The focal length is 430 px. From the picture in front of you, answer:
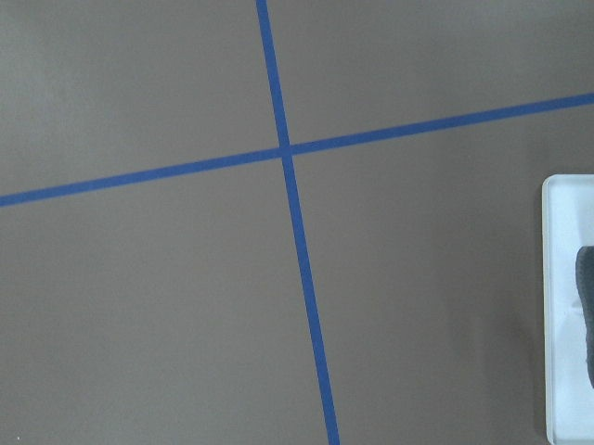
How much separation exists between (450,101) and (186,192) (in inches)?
10.31

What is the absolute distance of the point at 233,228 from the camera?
0.40 meters

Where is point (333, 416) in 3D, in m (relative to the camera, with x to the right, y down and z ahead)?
(0.033, 0.174, 0.391)

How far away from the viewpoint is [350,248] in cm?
39.9

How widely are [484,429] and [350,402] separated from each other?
12.3cm

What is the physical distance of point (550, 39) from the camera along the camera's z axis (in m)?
0.40

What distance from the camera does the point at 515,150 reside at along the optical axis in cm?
39.9

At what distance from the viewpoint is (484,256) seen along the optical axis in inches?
15.54

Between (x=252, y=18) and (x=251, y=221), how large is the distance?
19.5 cm

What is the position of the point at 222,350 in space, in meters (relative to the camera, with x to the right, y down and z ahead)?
(-0.069, 0.116, 0.397)

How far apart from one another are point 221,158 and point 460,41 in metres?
0.25

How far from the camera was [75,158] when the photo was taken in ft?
1.34

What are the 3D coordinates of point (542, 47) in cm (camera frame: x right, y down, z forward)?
(23.0, -16.7, 40.4)

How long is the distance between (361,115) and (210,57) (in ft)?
0.51

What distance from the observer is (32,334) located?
0.40 meters

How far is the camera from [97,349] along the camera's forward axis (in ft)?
1.31

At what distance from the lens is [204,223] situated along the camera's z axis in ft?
1.32

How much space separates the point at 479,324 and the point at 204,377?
0.26 meters
